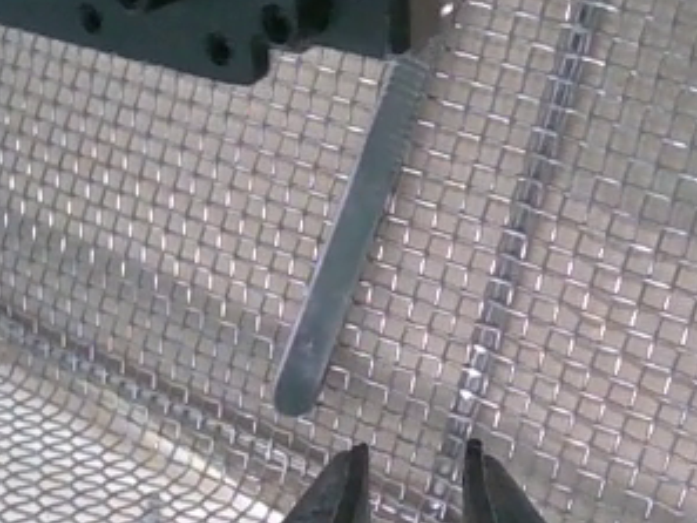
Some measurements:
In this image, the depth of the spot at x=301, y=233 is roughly 234 millimeters.
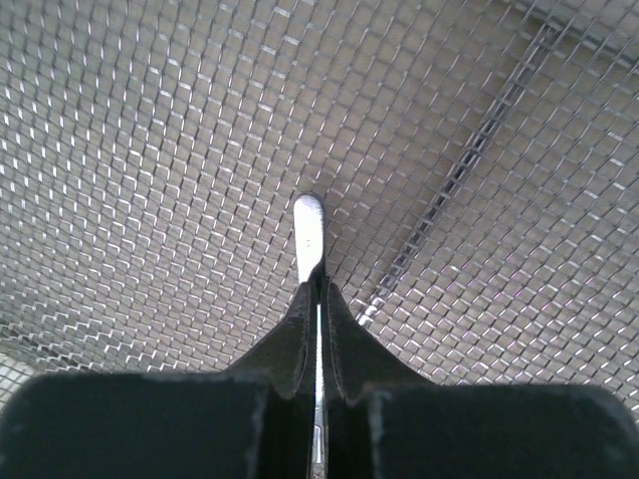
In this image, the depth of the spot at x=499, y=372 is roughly 161 millimeters.
